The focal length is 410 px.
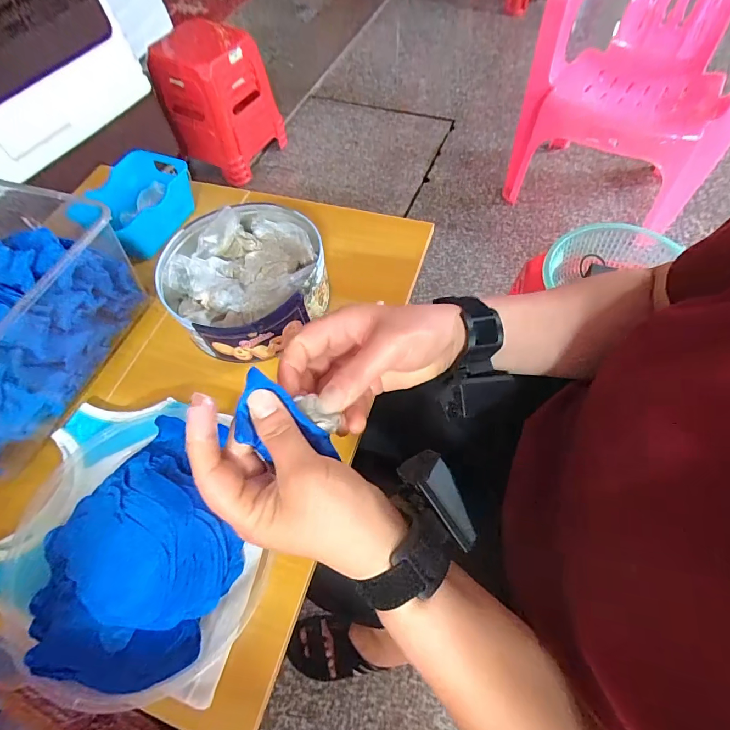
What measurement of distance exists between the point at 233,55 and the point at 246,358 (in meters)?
1.08

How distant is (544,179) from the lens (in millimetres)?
1241

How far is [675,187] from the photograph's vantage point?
95.5cm

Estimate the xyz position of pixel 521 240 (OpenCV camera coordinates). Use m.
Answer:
(0.439, -0.349, 1.142)

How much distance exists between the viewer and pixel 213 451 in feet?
0.79

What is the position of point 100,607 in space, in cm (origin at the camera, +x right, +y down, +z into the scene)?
(-22.0, 20.2, 33.9)

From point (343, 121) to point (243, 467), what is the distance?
4.951ft

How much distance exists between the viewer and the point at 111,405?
0.47 meters

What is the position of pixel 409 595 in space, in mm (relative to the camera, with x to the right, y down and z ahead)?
(26, 133, 235)

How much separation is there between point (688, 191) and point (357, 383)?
3.673 feet

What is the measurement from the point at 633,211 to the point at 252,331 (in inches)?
46.14

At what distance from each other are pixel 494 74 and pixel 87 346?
1.67 meters

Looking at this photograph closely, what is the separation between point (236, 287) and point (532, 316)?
0.35 m

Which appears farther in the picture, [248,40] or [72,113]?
[248,40]

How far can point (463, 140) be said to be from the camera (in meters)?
1.36

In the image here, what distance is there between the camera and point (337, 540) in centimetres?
23.5

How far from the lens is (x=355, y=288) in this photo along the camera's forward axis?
54.1cm

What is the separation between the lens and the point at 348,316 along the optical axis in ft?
0.96

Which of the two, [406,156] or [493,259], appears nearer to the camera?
[493,259]

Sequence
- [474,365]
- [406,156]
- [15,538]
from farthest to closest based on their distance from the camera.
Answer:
[406,156] > [15,538] > [474,365]

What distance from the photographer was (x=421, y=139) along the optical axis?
138.3 cm

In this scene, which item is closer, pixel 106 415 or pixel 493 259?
pixel 106 415

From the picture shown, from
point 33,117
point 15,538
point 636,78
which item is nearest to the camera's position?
point 15,538
